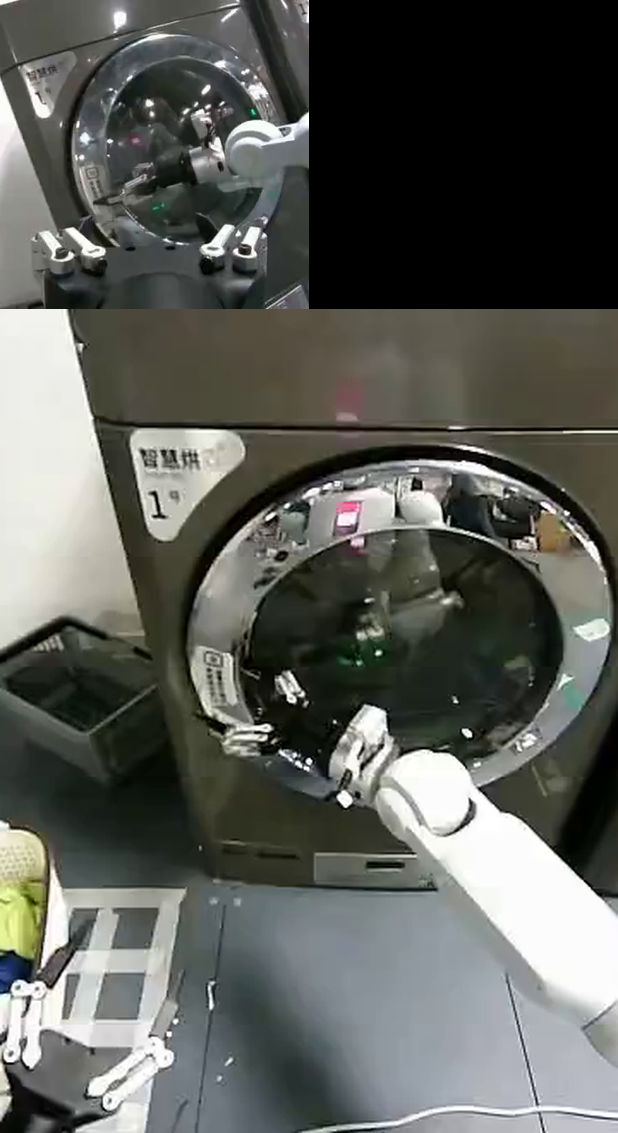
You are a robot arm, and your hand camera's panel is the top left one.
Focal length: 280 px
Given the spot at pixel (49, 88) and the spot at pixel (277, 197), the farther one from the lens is the spot at pixel (277, 197).
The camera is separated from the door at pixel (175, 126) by 27.6 inches.
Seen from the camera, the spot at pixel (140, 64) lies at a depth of 24.8 inches.
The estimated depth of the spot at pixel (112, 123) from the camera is 25.0 inches.
